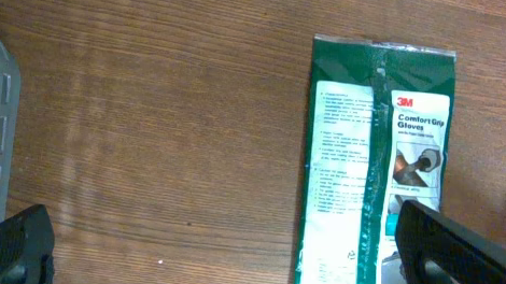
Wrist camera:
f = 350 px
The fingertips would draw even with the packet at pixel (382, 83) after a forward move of 231 millimetres.
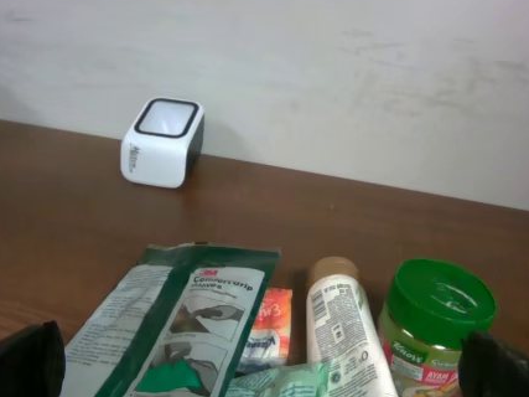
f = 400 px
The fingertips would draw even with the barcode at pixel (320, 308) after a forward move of 177 millimetres.
